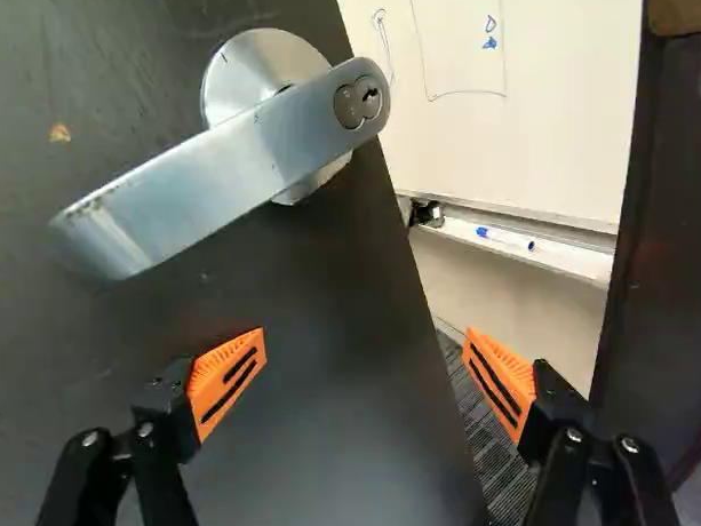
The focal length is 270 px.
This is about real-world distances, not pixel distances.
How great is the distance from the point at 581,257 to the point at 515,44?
1.124 feet

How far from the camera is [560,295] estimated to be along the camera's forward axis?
645 millimetres

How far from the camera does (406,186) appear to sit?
2.563 feet

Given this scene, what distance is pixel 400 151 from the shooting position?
727 millimetres

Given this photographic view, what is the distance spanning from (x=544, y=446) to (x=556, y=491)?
0.084 ft

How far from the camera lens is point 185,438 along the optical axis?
113mm

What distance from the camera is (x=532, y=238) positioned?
20.22 inches

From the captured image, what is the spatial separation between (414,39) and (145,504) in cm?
69.5

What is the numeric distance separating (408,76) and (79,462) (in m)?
0.707

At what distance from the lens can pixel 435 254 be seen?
1.021 metres

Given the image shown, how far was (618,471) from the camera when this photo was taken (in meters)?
0.088

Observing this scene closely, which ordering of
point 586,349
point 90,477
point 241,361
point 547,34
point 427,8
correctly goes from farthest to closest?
point 586,349 → point 427,8 → point 547,34 → point 241,361 → point 90,477

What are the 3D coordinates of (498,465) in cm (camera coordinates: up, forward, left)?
(-59.3, 75.8, -43.1)

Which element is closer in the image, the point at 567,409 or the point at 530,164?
the point at 567,409

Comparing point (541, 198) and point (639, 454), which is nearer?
point (639, 454)

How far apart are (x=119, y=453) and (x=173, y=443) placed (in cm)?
1.9

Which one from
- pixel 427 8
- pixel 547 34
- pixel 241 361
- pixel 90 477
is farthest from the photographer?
pixel 427 8

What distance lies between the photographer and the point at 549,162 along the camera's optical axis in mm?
428

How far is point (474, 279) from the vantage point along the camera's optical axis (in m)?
0.898

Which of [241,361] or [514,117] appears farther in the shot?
[514,117]

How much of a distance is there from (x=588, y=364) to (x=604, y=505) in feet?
2.600

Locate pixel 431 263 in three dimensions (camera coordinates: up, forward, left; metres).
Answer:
(-0.001, 1.071, -0.320)

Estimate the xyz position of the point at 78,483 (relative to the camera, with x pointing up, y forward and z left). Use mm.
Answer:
(-72, 84, 89)
